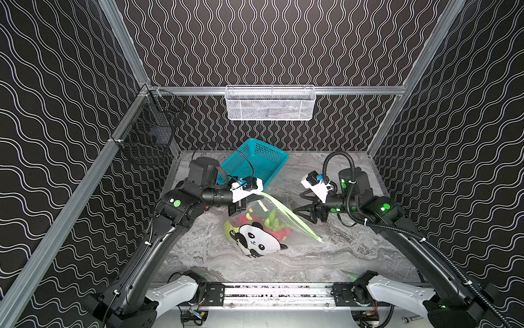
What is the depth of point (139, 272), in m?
0.39
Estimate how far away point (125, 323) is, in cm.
36.5
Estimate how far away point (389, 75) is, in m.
0.92
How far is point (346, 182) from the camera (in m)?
0.53
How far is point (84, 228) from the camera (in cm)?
63.5
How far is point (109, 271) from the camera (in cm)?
73.1
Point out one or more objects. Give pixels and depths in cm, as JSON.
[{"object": "white wire mesh basket", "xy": [270, 102], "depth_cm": 104.3}, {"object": "silver base rail", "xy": [219, 296], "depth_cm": 75.5}, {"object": "black wire mesh basket", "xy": [145, 138], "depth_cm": 95.5}]
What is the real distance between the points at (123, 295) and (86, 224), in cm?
39.6
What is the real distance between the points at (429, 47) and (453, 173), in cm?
50.4
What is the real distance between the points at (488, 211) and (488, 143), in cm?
19.8
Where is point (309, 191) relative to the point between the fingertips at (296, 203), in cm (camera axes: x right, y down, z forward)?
4.2, -3.9, -0.6
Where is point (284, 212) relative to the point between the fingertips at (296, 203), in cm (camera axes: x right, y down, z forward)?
-4.3, 2.1, -5.2
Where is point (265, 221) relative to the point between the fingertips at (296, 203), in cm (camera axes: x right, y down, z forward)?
-10.1, 5.7, -1.6
